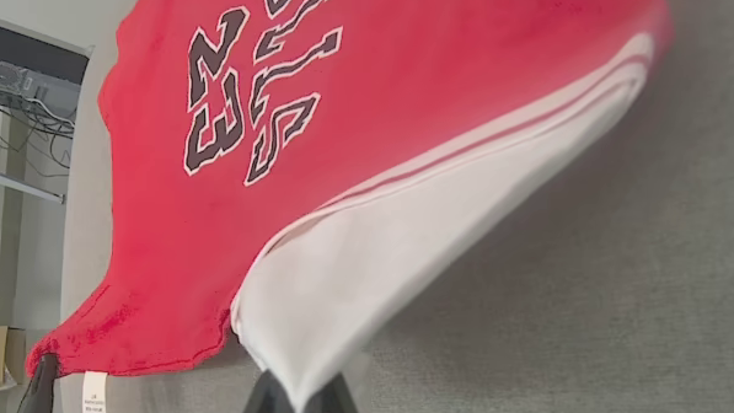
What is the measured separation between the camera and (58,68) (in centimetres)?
135.4

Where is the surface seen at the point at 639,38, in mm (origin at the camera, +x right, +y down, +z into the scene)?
(71, -43, 172)

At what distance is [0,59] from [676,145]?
143.9cm

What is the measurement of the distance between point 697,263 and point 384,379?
0.367 feet

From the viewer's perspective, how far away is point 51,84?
1370 millimetres

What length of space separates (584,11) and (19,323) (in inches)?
87.04

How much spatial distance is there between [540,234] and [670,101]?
0.048 meters

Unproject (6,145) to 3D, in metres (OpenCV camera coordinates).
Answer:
(-1.063, -0.187, 1.703)

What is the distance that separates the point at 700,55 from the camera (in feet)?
0.541

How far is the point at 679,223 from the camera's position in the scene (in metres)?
0.161

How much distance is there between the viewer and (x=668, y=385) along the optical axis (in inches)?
6.15

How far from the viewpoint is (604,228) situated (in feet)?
0.570

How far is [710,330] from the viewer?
152 mm

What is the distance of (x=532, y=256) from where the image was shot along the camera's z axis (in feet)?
0.615

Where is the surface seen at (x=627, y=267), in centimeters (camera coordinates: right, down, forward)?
(6.8, 1.7, 16.8)

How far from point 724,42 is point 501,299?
0.288 ft

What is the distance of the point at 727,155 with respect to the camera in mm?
156

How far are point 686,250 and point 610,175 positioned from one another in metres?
0.029
